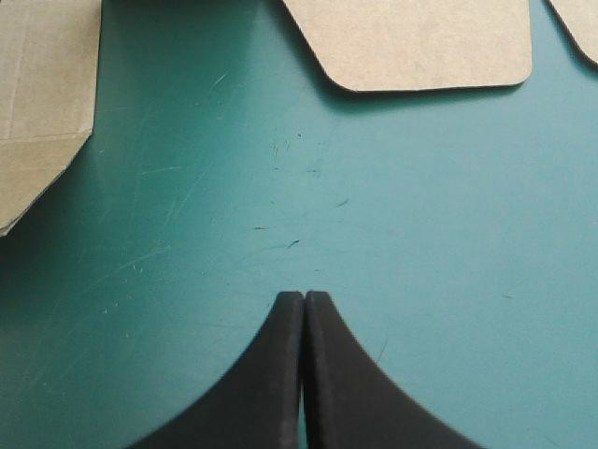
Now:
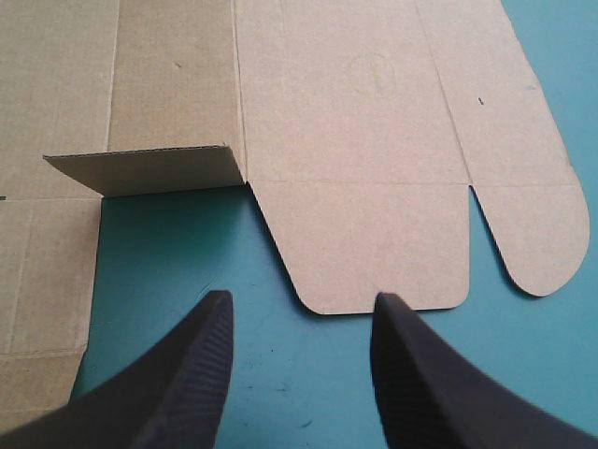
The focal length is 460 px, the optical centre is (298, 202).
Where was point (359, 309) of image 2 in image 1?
[399, 85]
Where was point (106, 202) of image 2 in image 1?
[107, 2]
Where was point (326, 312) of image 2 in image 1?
[359, 89]
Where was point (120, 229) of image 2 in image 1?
[122, 24]
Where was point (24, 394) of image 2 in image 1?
[21, 162]
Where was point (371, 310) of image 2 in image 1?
[413, 88]
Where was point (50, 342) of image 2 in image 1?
[53, 128]
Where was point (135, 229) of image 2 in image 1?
[138, 23]
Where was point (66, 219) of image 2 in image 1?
[64, 16]
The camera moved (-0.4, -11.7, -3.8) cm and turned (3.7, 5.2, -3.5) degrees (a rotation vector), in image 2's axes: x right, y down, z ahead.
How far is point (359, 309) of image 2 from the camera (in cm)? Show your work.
In image 1: (399, 85)
Lens distortion: small
Corrected for the turn = (399, 85) rotated by (-3.7, -5.2, 3.5) degrees = (361, 123)
Shift in y = 123 - 309 = -186 px
Pixels from centre = 123 - 202 = -79 px
Depth = (focal length * move down - pixels from centre * move ahead) / shift = (460 * (-11.7) - (-79) * (-3.8)) / (-186) = (-5382 - 300.2) / (-186) = -5682.2 / (-186) = 30.5 cm
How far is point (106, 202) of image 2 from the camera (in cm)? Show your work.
In image 1: (107, 2)
Lens distortion: small
Corrected for the turn = (107, 2) rotated by (-3.7, -5.2, 3.5) degrees = (74, 16)
Shift in y = 16 - 202 = -186 px
Pixels from centre = 16 - 202 = -186 px
Depth = (focal length * move down - pixels from centre * move ahead) / shift = (460 * (-11.7) - (-186) * (-3.8)) / (-186) = (-5382 - 706.8) / (-186) = -6088.8 / (-186) = 32.7 cm
